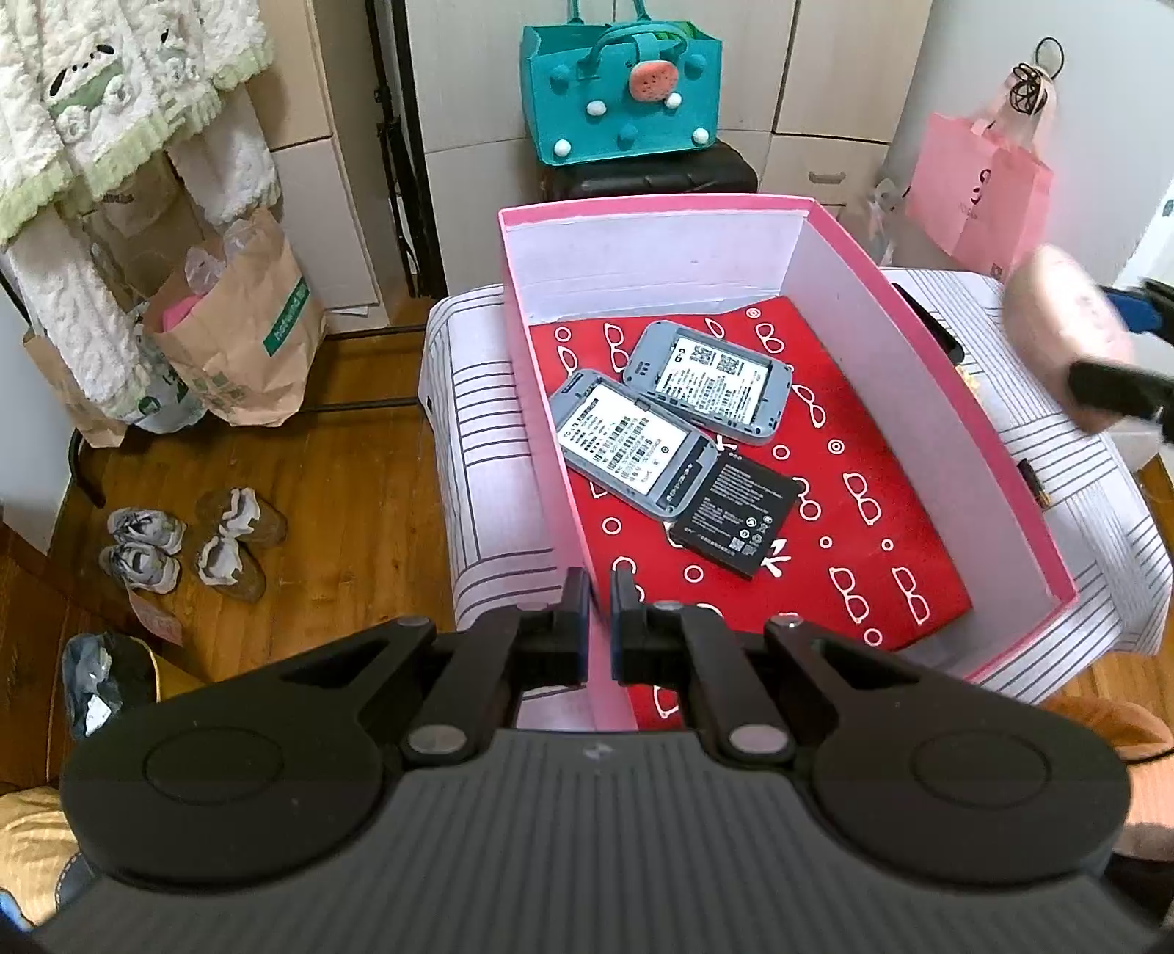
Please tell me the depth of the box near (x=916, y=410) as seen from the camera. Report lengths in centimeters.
26.4 cm
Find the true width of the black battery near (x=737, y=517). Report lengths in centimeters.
4.8 cm
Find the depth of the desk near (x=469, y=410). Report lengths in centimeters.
33.3 cm
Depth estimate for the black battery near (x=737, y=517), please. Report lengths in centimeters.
27.7 cm
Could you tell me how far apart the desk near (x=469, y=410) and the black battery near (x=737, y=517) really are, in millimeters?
172 mm
